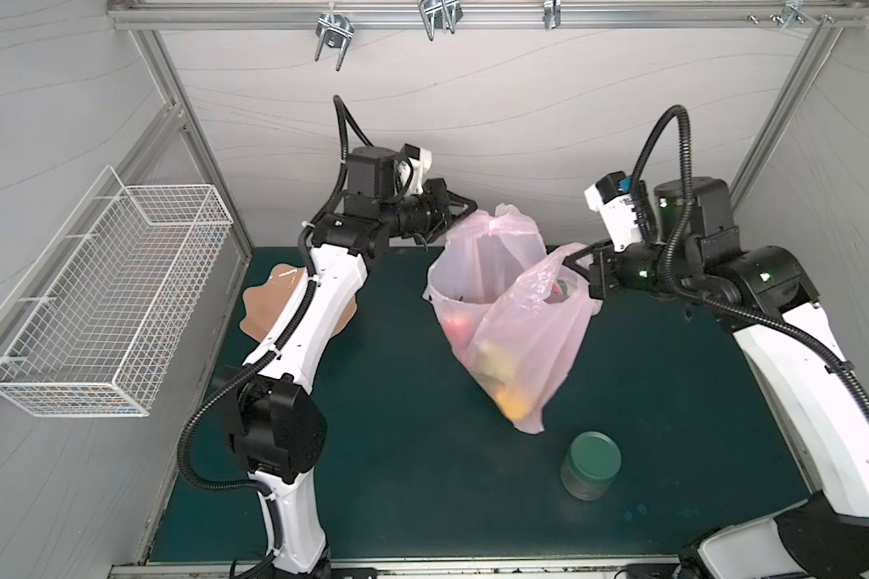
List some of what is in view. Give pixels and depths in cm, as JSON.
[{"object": "metal crossbar rail", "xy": [769, 12], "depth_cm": 81.7}]
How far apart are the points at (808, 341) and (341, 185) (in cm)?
54.5
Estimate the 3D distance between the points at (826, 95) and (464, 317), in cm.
79.0
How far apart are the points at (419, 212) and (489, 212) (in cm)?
11.8
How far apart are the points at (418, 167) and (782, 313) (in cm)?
52.1
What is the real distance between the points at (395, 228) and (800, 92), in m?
0.846
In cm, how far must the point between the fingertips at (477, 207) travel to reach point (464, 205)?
2.3
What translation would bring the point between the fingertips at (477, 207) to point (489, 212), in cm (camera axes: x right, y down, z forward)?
1.8, 1.3, -3.0
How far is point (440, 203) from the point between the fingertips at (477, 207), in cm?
10.1
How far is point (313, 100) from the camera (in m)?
0.974
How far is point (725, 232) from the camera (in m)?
0.489
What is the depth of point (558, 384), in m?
0.837
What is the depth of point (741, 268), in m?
0.450
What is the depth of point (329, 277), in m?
0.566
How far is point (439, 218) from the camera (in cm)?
70.4
